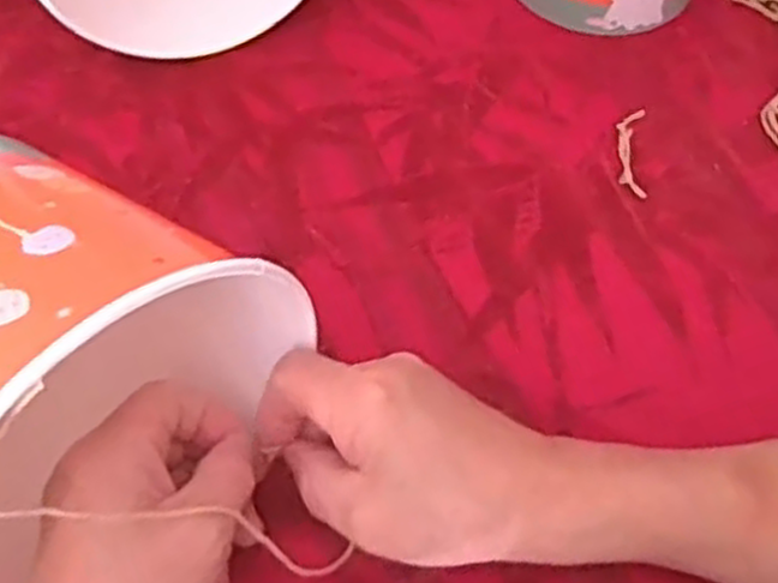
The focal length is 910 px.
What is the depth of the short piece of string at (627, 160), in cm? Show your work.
Edges: (639, 109), (640, 200)
Actual size ≈ 5.1 cm
Size in the image = √((640 − 639)² + (200 − 109)²) = 91 px
Distance from the camera = focal length × actual size ÷ size in the image = 910 × 5.1 ÷ 91 = 51.0 cm
